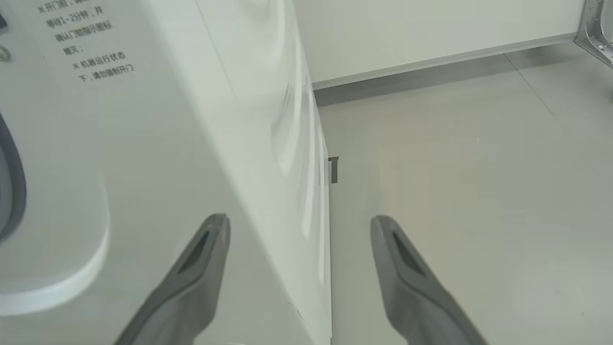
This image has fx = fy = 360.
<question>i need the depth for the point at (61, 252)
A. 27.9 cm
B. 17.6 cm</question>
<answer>A</answer>
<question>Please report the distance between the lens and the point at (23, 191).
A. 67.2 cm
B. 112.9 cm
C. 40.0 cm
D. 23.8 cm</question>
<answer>D</answer>
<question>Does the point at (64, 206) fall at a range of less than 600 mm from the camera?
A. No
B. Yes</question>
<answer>B</answer>
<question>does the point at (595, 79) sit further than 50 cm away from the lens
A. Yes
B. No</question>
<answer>A</answer>
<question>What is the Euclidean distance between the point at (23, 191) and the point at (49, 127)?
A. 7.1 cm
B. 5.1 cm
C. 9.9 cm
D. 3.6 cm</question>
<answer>A</answer>
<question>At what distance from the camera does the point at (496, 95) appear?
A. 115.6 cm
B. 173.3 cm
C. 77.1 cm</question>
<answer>C</answer>
